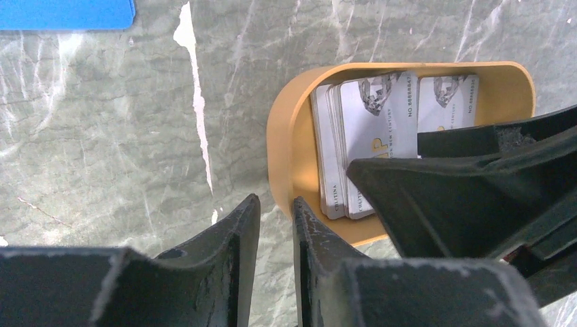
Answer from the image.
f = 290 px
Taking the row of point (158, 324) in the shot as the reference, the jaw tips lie above it.
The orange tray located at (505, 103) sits 213mm from the camera.
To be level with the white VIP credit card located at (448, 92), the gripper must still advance 94mm.
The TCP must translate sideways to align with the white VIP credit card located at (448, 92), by 120mm right.
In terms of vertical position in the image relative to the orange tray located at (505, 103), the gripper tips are further down.
